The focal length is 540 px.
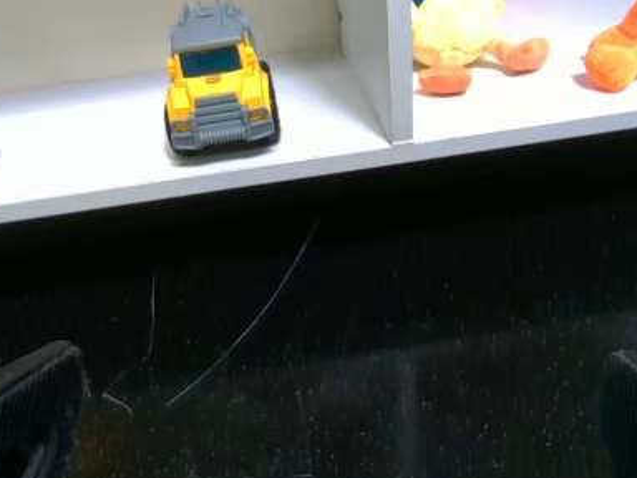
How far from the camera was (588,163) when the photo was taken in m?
0.45

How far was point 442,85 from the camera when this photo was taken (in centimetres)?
34.1

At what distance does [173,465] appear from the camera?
10.13 inches

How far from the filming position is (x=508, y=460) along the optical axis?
0.24m

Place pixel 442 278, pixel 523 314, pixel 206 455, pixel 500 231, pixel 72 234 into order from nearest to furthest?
pixel 206 455 → pixel 523 314 → pixel 442 278 → pixel 500 231 → pixel 72 234

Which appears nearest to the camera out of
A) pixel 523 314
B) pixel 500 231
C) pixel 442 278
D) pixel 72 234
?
pixel 523 314

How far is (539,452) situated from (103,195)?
253 millimetres

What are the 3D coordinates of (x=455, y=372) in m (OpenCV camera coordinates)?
(0.072, 0.070, 0.288)

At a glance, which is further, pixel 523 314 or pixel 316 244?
pixel 316 244

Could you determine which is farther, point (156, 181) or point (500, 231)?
point (500, 231)

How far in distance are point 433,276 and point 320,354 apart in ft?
0.31

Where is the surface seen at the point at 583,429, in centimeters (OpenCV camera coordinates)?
(12.3, 8.8, 25.4)

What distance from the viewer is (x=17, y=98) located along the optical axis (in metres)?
0.42

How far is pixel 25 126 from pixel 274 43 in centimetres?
20.4

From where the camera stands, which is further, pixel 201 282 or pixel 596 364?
pixel 201 282

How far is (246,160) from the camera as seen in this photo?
0.30 meters

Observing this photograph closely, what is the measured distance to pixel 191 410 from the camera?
0.929 ft

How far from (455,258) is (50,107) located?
32.0cm

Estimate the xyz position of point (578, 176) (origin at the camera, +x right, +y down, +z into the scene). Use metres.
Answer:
(0.208, -0.050, 0.432)

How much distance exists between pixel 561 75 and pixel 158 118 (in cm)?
27.2

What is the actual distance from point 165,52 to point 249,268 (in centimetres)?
20.3

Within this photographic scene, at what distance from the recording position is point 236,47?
11.29 inches

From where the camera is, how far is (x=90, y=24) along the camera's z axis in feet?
1.38
